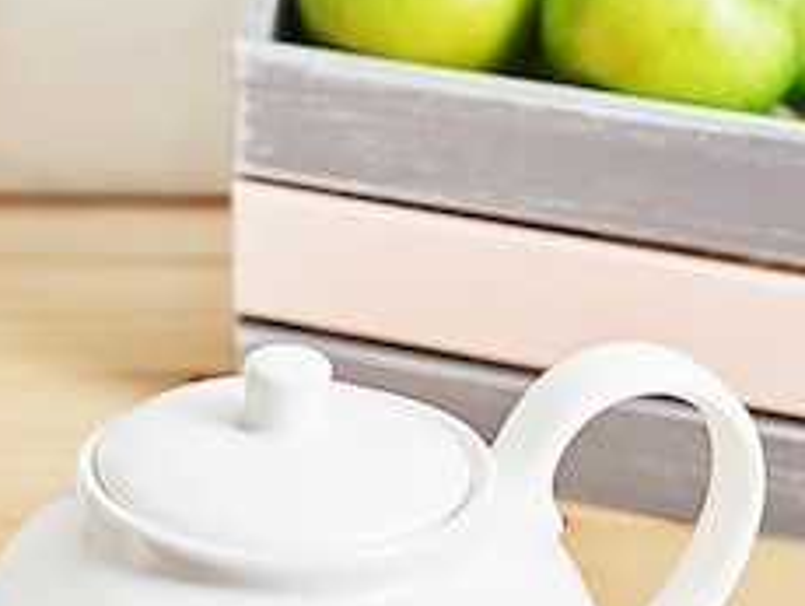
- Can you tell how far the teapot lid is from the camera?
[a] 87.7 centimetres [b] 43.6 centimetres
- a
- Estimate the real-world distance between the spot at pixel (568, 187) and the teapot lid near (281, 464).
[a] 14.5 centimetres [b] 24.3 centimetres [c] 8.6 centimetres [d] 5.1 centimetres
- b
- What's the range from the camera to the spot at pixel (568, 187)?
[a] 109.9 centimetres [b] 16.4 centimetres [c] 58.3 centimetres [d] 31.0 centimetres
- a
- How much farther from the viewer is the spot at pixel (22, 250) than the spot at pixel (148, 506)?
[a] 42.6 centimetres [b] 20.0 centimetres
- a
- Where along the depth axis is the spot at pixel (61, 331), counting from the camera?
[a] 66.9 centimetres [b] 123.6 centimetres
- b
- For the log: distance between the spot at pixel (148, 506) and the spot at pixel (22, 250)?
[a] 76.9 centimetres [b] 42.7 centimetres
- b
